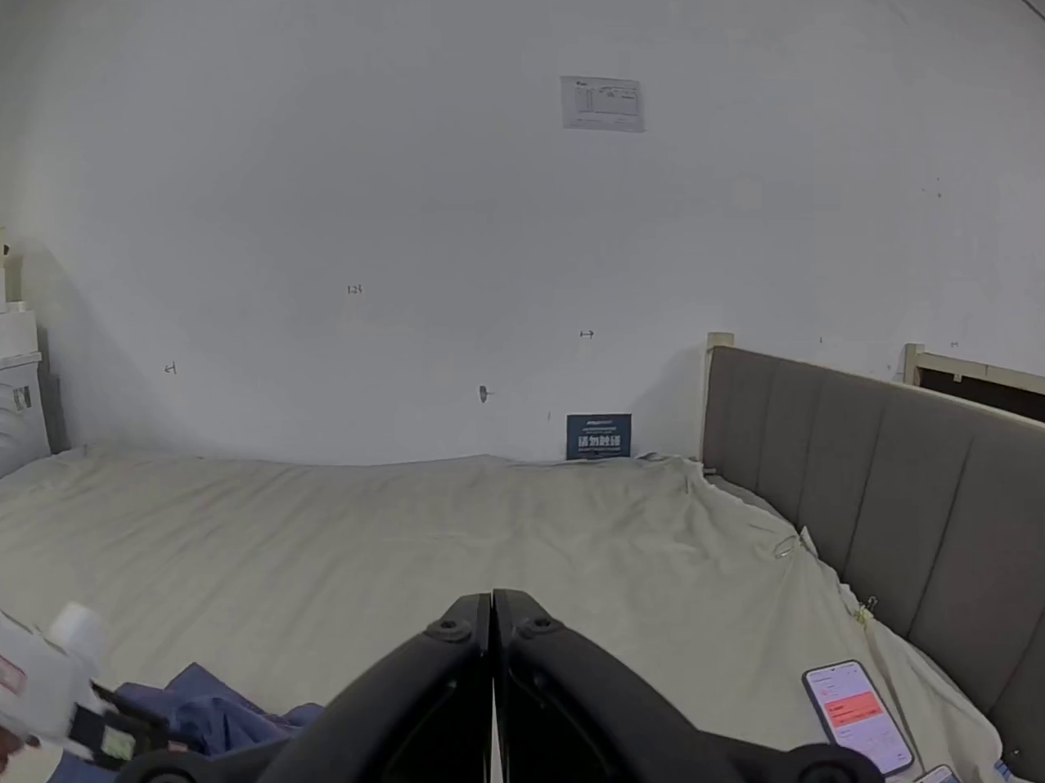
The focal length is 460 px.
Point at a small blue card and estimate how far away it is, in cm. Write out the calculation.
Pixel: (590, 434)
Endpoints: (567, 437), (630, 436)
Span in pixels = sqrt((630 - 567)^2 + (437 - 436)^2) = 63 px
Real span ≈ 17.6 cm
Depth = focal length * real span / span in pixels = 460 * 17.6 / 63 = 128.5 cm
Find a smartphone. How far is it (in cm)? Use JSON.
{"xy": [846, 679], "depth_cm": 35.5}
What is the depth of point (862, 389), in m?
0.527
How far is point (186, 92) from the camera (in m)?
1.050
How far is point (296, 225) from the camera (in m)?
1.142
